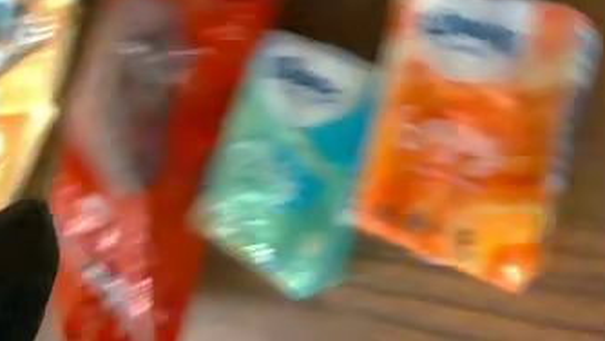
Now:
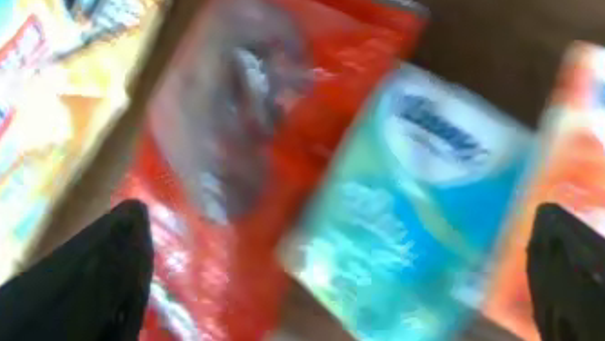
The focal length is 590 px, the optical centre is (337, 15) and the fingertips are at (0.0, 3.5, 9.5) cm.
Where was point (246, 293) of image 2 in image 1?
[167, 254]
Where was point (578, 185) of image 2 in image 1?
[415, 105]
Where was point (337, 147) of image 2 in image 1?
[226, 113]
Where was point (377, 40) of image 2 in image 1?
[243, 15]
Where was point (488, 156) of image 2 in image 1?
[344, 95]
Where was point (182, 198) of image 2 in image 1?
[106, 185]
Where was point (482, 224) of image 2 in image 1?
[352, 153]
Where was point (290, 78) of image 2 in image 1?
[180, 61]
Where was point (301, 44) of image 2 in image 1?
[184, 29]
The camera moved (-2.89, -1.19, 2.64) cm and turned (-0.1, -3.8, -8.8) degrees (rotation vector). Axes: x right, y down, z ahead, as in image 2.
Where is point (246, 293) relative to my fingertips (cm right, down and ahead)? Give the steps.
Match in image 1: (167, 254)
Lens distortion: small
With the camera's turn undone = (167, 254) rotated by (0.1, 3.8, 8.8) degrees = (175, 223)
Disparity in x = 175 - 246 = -71 px
Pixels from centre = 175 - 337 = -162 px
Depth = (focal length × move right - pixels from centre × move ahead) / disparity = (590 × (-2.89) - (-162) × 2.64) / (-71) = (-1705.1 - (-427.68)) / (-71) = -1277.42 / (-71) = 18.0 cm
Right of the camera = (x - centre x) × depth / focal length = (246 - 337) × 18.0 / 590 = -2.8 cm
Down from the camera = (y - centre y) × depth / focal length = (293 - 15) × 18.0 / 590 = 8.5 cm
Offset = (right, down, depth) - fingertips = (-2.8, 8.5, 18.0) - (0.0, 3.5, 9.5) = (-2.8, 5.0, 8.5) cm
Between the fingers? no
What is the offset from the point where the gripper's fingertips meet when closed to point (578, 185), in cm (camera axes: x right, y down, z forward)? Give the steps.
Match in image 1: (415, 105)
Lens distortion: small
With the camera's turn undone = (415, 105) rotated by (0.1, 3.8, 8.8) degrees = (440, 119)
Disparity in x = 440 - 578 = -138 px
Pixels from centre = 440 - 337 = 103 px
Depth = (focal length × move right - pixels from centre × move ahead) / disparity = (590 × (-2.89) - 103 × 2.64) / (-138) = (-1705.1 - 271.92) / (-138) = -1977.02 / (-138) = 14.3 cm
Right of the camera = (x - centre x) × depth / focal length = (578 - 337) × 14.3 / 590 = 5.8 cm
Down from the camera = (y - centre y) × depth / focal length = (185 - 15) × 14.3 / 590 = 4.1 cm
Offset = (right, down, depth) - fingertips = (5.8, 4.1, 14.3) - (0.0, 3.5, 9.5) = (5.8, 0.6, 4.8) cm
Between the fingers? no
